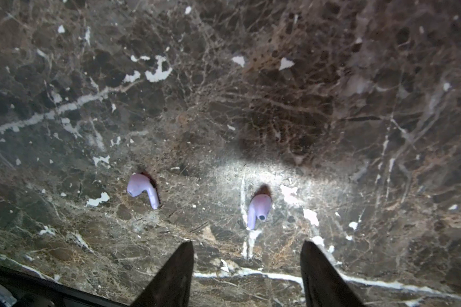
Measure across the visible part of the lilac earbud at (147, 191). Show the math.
Actual size ~ 2.7 cm
Edges: (129, 180), (158, 197)
Size in the image = sqrt((158 - 129)**2 + (197 - 180)**2) = 34 px
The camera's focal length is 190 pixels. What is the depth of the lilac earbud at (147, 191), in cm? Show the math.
Distance from the camera = focal length * actual size / size in the image = 190 * 2.7 / 34 = 15.1 cm
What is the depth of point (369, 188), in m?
0.123
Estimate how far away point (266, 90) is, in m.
0.119
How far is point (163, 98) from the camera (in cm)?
13.6
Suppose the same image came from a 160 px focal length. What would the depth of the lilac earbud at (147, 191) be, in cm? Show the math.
Distance from the camera = focal length * actual size / size in the image = 160 * 2.7 / 34 = 12.7 cm
